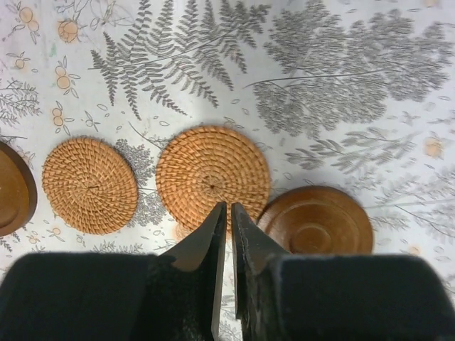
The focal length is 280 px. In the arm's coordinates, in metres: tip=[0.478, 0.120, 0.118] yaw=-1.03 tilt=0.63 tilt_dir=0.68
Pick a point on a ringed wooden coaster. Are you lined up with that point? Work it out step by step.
Ringed wooden coaster: pixel (313, 219)
Where the gripper would land, going straight down: (241, 166)
Gap right in the image: about 0.067 m
Gap up in the image: about -0.048 m
Image right, in the arm's axes = (cos(yaw), sin(yaw)) = (cos(-1.03), sin(-1.03)) = (0.515, -0.857)
Image up, in the arm's axes = (-sin(yaw), cos(yaw)) = (0.857, 0.515)
Move = gap right * image right + gap up * image up = 0.067 * (0.515, -0.857) + (-0.048) * (0.857, 0.515) = (-0.007, -0.082) m
Target = tip + move = (0.478, 0.120) + (-0.007, -0.082) = (0.471, 0.038) m
Distance to move = sqrt((-0.007)^2 + (-0.082)^2) = 0.082 m
Lined up (within 0.02 m)? 0.082 >= 0.02, so no
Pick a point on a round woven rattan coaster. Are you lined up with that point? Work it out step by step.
Round woven rattan coaster: pixel (89, 182)
Where the gripper would land, going straight down: (241, 166)
Gap right in the image: about -0.149 m
Gap up in the image: about -0.020 m
Image right, in the arm's axes = (cos(yaw), sin(yaw)) = (cos(-1.03), sin(-1.03)) = (0.515, -0.857)
Image up, in the arm's axes = (-sin(yaw), cos(yaw)) = (0.857, 0.515)
Move = gap right * image right + gap up * image up = -0.149 * (0.515, -0.857) + (-0.020) * (0.857, 0.515) = (-0.094, 0.117) m
Target = tip + move = (0.478, 0.120) + (-0.094, 0.117) = (0.384, 0.237) m
Distance to move = sqrt((-0.094)^2 + 0.117^2) = 0.150 m
Lined up (within 0.02 m)? 0.150 >= 0.02, so no
